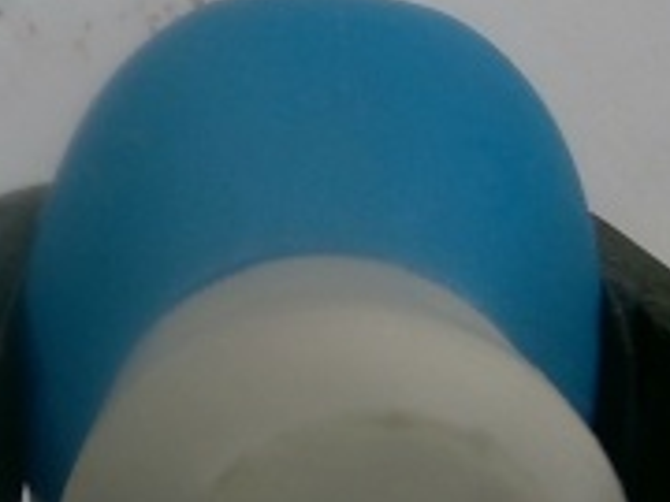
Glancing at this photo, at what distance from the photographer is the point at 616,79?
38.5 centimetres

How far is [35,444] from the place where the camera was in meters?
0.08

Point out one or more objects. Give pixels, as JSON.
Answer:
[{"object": "bottle", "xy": [314, 172]}]

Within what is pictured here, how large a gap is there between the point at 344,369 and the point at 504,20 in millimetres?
341

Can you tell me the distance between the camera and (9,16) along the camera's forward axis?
33.9cm

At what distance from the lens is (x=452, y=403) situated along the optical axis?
2.29 inches

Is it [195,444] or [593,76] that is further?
[593,76]

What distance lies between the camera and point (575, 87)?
384 mm

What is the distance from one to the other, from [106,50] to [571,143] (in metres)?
0.22

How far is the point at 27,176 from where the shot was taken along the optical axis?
358 millimetres

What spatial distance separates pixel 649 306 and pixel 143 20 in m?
0.31

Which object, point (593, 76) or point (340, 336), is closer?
point (340, 336)

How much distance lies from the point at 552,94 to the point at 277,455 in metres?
0.35

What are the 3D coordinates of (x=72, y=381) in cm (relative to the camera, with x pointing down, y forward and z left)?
(1.3, 7.6, 2.5)

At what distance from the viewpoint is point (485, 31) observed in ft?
1.22

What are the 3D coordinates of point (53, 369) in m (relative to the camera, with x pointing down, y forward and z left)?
(0.012, 0.077, 0.028)

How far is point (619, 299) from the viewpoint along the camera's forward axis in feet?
0.29
